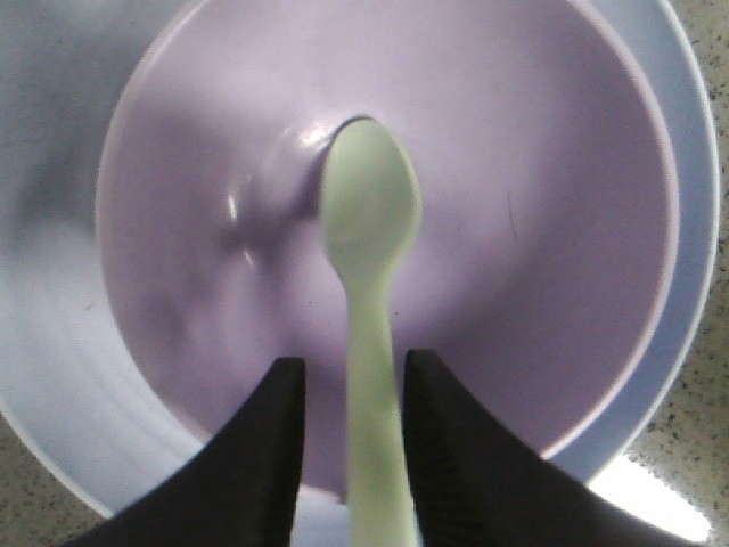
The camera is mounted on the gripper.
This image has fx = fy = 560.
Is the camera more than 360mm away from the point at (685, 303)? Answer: no
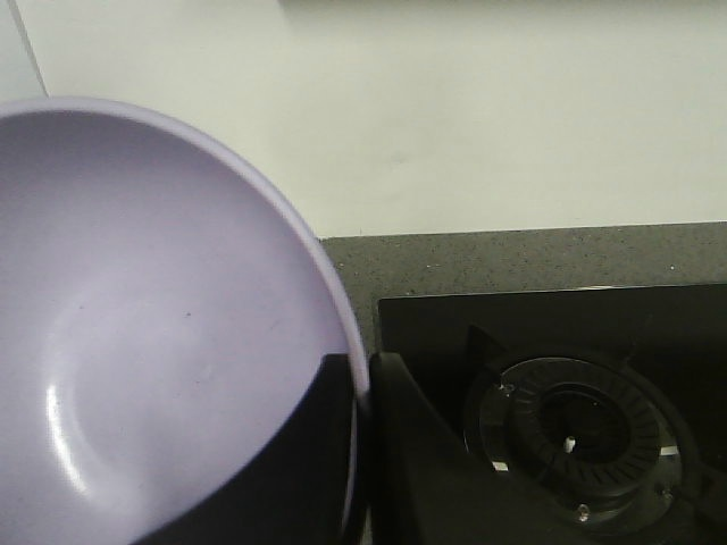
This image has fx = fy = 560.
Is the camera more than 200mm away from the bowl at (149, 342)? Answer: no
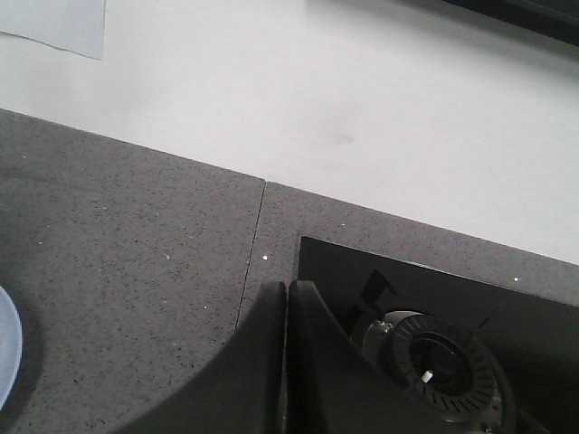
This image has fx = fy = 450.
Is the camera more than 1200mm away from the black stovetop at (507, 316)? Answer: no
